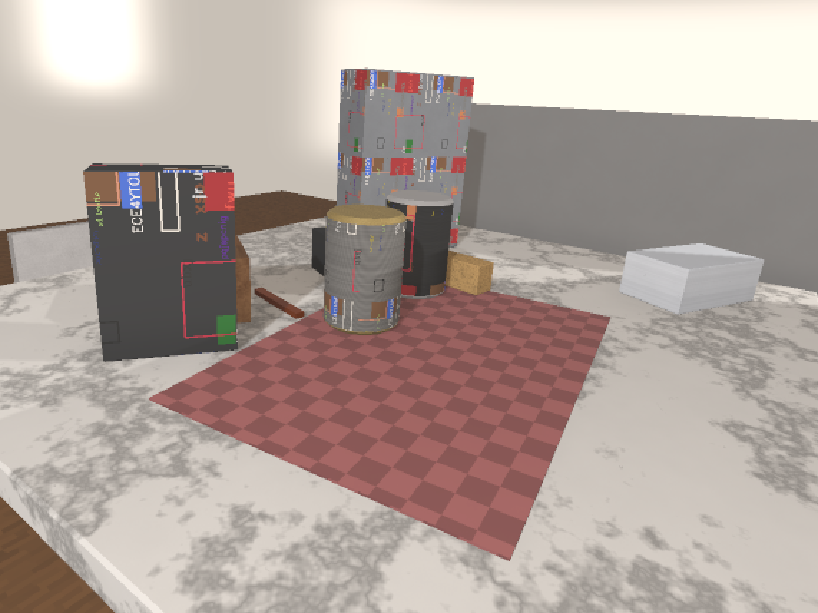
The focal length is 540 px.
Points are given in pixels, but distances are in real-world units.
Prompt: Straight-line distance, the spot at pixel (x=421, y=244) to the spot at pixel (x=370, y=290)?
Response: about 4.6 inches

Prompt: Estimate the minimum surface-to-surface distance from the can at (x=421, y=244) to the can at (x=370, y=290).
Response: about 1.8 inches

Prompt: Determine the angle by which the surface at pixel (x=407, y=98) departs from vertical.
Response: about 0°

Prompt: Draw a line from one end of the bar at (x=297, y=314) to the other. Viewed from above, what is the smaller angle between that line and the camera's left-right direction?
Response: about 46°

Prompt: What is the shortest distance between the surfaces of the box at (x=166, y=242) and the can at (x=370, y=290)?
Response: about 3.4 inches

